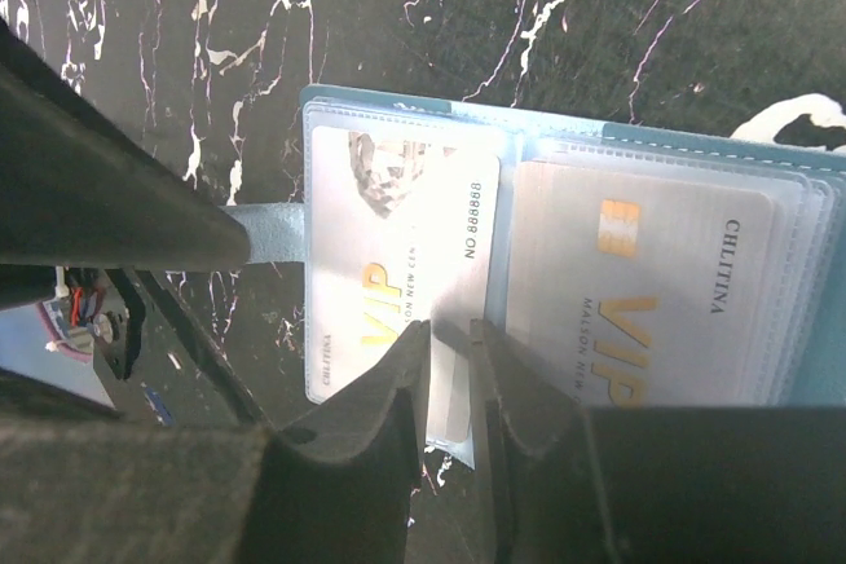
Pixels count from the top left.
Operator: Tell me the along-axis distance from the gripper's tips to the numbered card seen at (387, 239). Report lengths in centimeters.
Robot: That'd be 2.1 centimeters.
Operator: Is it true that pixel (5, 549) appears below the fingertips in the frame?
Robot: Yes.
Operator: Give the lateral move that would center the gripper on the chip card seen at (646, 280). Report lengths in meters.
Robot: Estimate: 0.039 meters to the right.
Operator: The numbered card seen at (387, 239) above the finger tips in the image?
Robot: Yes.
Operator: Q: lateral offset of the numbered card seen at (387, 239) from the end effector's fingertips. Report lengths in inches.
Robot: About 0.7 inches to the left.
